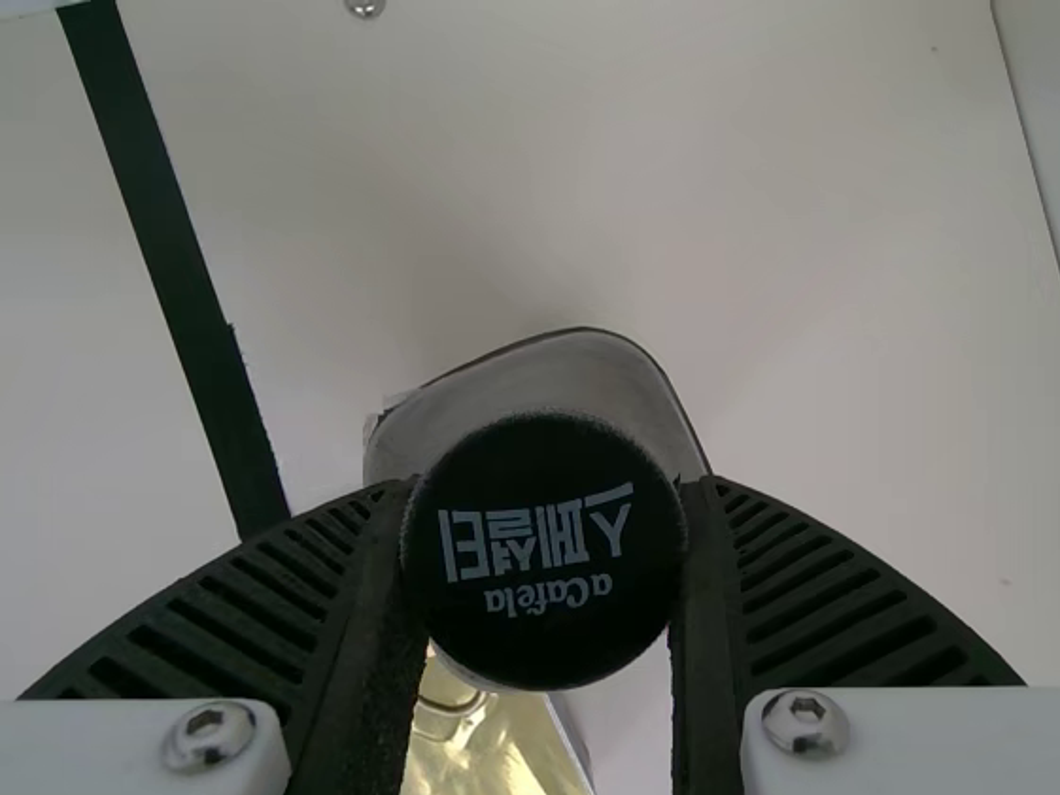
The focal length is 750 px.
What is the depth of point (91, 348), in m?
0.249
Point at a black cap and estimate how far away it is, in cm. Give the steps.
Position in the image: (543, 529)
Edges: (401, 550), (683, 550)
Apparent size = 683 - 401 = 282 px
Actual size ≈ 3.6 cm
Depth = focal length × actual size / apparent size = 750 × 3.6 / 282 = 9.6 cm
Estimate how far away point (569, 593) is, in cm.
9.6
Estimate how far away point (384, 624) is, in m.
0.087
